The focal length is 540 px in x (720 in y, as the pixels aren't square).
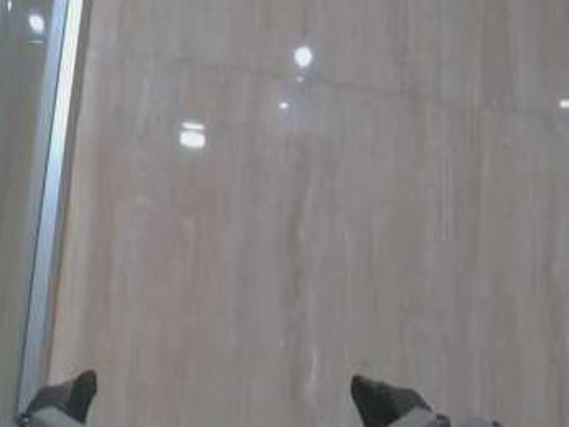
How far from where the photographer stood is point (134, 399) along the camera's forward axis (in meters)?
0.555

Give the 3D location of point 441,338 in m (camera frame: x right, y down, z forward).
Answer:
(0.169, 0.104, 0.627)

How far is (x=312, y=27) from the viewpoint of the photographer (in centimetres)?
66.4

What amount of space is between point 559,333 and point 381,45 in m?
0.319

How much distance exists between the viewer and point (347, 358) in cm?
60.6

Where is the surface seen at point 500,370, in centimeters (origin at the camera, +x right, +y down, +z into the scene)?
(23.5, 13.0, 63.5)

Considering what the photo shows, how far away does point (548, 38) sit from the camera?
0.716 metres

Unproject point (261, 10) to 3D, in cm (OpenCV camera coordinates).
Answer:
(-3.1, -18.4, 65.4)

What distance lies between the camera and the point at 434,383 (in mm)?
622

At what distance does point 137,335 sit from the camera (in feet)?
1.853

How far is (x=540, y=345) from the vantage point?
2.122ft

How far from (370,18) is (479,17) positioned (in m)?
0.136

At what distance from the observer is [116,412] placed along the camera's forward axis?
0.549 meters

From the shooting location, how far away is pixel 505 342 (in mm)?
640

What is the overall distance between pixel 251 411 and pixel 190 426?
0.218 ft
